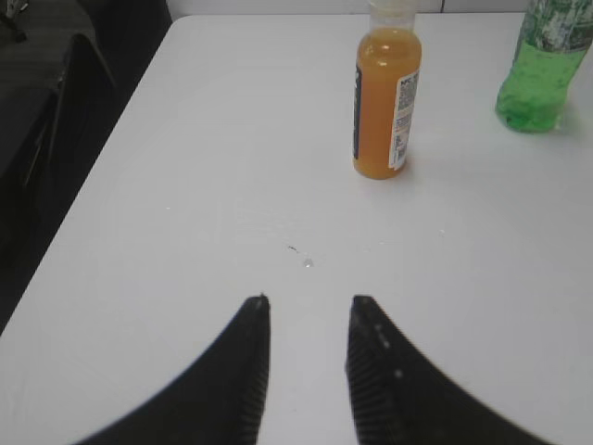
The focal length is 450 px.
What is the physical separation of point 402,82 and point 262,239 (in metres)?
0.18

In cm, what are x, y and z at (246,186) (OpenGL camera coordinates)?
(-5.3, 2.2, -45.9)

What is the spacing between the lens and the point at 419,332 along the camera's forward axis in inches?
13.87

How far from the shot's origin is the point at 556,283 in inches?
14.55

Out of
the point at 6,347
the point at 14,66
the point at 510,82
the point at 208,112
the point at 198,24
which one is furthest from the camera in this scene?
the point at 14,66

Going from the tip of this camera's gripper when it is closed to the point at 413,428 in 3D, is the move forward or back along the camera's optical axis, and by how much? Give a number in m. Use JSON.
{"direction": "back", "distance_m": 0.055}

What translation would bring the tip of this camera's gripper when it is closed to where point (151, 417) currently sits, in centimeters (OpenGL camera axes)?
(-2.4, 0.2, 5.3)

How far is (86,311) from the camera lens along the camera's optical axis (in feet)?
1.26

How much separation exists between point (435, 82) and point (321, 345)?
349 millimetres

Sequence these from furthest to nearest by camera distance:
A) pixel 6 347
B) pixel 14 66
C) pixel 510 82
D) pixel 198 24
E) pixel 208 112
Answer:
pixel 14 66 > pixel 198 24 > pixel 208 112 > pixel 510 82 > pixel 6 347

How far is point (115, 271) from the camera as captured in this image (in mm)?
409

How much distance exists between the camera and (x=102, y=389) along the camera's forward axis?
1.128 ft

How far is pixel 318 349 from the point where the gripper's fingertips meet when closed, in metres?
0.24

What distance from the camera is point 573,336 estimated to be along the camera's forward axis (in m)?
0.34

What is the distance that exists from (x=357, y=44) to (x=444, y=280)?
356 millimetres

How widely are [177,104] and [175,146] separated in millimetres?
73

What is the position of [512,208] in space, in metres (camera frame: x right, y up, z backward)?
(0.195, 0.001, -0.418)

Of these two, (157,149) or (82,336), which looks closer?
(82,336)

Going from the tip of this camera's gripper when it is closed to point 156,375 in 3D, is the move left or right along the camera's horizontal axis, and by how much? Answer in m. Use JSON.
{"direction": "left", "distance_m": 0.111}

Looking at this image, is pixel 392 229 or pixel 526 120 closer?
pixel 392 229

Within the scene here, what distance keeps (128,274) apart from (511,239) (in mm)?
338

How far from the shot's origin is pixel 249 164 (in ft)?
1.57

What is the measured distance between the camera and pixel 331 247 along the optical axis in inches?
15.99

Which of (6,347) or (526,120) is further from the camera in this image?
(526,120)

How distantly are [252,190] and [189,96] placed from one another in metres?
0.18

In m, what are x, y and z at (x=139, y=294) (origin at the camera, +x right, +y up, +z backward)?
(-0.137, -0.073, -0.392)

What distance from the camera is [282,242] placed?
16.32 inches
